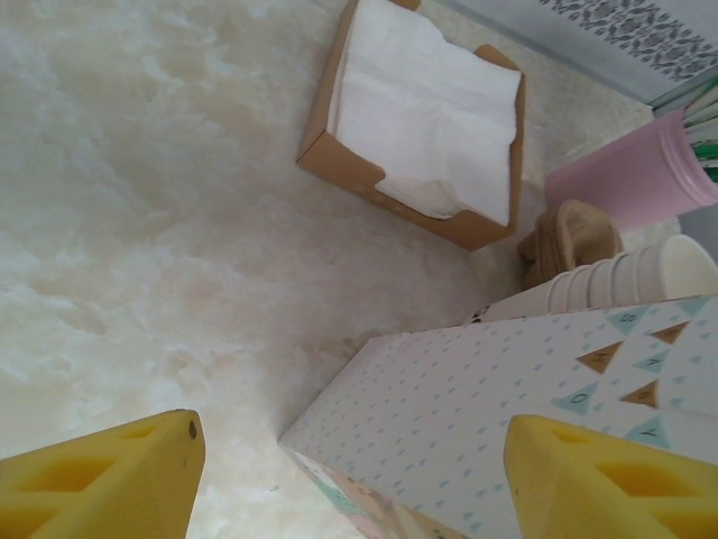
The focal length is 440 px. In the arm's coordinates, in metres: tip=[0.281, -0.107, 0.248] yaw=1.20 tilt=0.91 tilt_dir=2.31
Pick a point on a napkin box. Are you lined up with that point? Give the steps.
Napkin box: at (421, 107)
Spot straight below the gripper: (175, 425)
Offset right in the image ≈ 0.171 m
Offset up in the image ≈ 0.282 m
Image right, in the arm's axes = (cos(yaw), sin(yaw)) = (cos(1.20), sin(1.20)) = (0.362, 0.932)
Image up, in the arm's axes = (-sin(yaw), cos(yaw)) = (-0.932, 0.362)
Move = offset right · image right + offset up · image up = 0.171 · (0.362, 0.932) + 0.282 · (-0.932, 0.362) = (-0.201, 0.261) m
Goal = tip + move = (0.281, -0.107) + (-0.201, 0.261) = (0.080, 0.154) m
Length of the move = √((-0.201)² + 0.261²) = 0.329 m
Lined up (within 0.02 m)? 0.329 ≥ 0.02, so no
